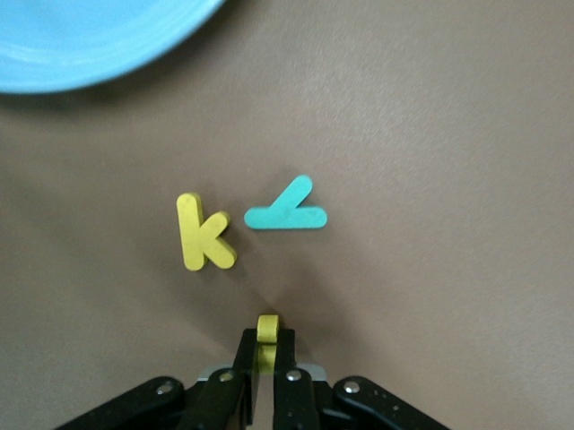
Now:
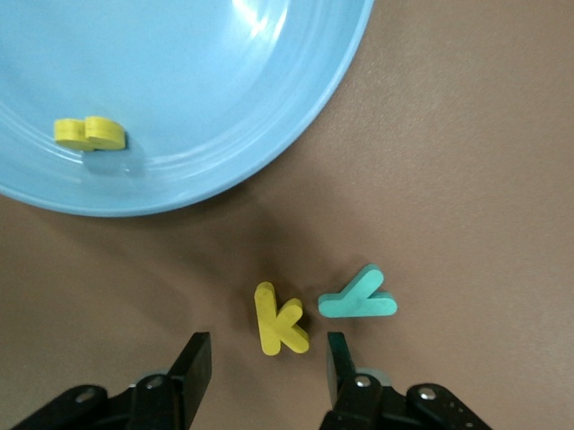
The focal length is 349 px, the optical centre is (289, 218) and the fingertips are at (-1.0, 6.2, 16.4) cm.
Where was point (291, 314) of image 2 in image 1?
[215, 224]
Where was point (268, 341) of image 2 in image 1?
[191, 253]
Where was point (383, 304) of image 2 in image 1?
[312, 214]
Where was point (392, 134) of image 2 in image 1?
[323, 36]
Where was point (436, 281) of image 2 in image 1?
[369, 193]
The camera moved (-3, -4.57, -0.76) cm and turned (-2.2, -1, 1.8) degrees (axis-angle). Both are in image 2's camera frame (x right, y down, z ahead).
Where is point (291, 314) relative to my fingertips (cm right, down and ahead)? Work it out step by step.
Same point in image 1: (215, 224)
Lens distortion: small
With the camera's turn undone = (215, 224) rotated by (2.2, 1, -1.8) degrees = (221, 213)
Shift in y = 213 - 314 = -101 px
Pixels from centre = 213 - 218 = -5 px
Depth = (focal length * move down - pixels from centre * move ahead) / shift = (349 * (-4.57) - (-5) * (-0.76)) / (-101) = (-1594.93 - 3.8) / (-101) = -1598.73 / (-101) = 15.8 cm
Right of the camera = (x - centre x) * depth / focal length = (291 - 289) * 15.8 / 349 = 0.1 cm
Down from the camera = (y - centre y) * depth / focal length = (314 - 218) * 15.8 / 349 = 4.3 cm
Offset = (right, down, depth) - fingertips = (0.1, 4.3, 15.8) - (-1.0, 6.2, 16.4) = (1.1, -1.9, -0.6) cm
If I closed now, would that point be between the fingertips? no
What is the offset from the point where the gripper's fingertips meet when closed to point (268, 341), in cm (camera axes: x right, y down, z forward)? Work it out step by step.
Same point in image 1: (191, 253)
Lens distortion: small
With the camera's turn undone = (191, 253) rotated by (2.2, 1, -1.8) degrees = (199, 242)
Shift in y = 242 - 341 = -99 px
Pixels from centre = 242 - 218 = 24 px
Depth = (focal length * move down - pixels from centre * move ahead) / shift = (349 * (-4.57) - 24 * (-0.76)) / (-99) = (-1594.93 - (-18.24)) / (-99) = -1576.69 / (-99) = 15.9 cm
Right of the camera = (x - centre x) * depth / focal length = (268 - 289) * 15.9 / 349 = -1.0 cm
Down from the camera = (y - centre y) * depth / focal length = (341 - 218) * 15.9 / 349 = 5.6 cm
Offset = (right, down, depth) - fingertips = (-1.0, 5.6, 15.9) - (-1.0, 6.2, 16.4) = (0.0, -0.6, -0.5) cm
If I closed now, would that point be between the fingertips? yes
